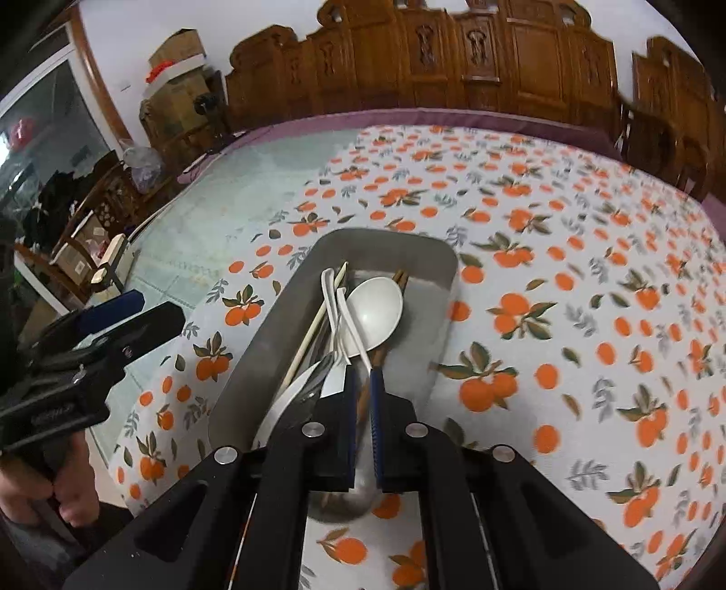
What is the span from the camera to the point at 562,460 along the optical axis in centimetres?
13.5

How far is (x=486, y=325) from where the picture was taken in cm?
21.4

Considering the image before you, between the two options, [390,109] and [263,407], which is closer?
[263,407]

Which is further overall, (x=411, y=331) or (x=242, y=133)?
(x=242, y=133)

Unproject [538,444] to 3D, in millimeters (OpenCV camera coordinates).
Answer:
(123, 96, 149)

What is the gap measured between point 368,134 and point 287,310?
491 millimetres

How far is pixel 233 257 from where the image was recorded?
1.192 ft

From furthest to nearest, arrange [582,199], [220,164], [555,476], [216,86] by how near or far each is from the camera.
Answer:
1. [216,86]
2. [220,164]
3. [582,199]
4. [555,476]

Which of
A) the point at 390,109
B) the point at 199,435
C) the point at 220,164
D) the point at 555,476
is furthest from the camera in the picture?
the point at 390,109

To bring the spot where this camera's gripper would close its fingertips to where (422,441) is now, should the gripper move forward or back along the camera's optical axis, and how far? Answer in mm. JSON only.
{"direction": "back", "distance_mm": 57}

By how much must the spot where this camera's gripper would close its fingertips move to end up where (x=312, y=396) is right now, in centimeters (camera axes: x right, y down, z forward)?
(-3.5, 2.6, 5.4)

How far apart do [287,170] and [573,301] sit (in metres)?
0.530

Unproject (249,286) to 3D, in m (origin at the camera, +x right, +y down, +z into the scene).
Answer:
(-0.130, -0.024, 0.309)

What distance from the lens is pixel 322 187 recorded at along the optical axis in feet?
1.350

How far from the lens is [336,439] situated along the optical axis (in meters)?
0.078

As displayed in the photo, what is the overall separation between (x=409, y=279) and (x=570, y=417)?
186 mm

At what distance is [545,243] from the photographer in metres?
0.250

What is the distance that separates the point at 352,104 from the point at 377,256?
4.031 feet

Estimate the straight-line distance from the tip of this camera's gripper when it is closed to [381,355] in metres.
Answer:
0.085

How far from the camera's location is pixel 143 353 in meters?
0.104

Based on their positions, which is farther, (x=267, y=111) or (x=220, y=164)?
(x=267, y=111)

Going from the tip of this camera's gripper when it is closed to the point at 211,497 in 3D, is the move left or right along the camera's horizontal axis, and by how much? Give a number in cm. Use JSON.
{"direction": "left", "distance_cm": 3.7}

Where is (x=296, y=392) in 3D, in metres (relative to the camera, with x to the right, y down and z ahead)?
(-0.045, 0.060, 0.186)

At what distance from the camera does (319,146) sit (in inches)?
21.44

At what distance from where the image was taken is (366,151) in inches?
18.33

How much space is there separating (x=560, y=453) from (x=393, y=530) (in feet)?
0.415

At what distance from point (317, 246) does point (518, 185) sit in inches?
11.47
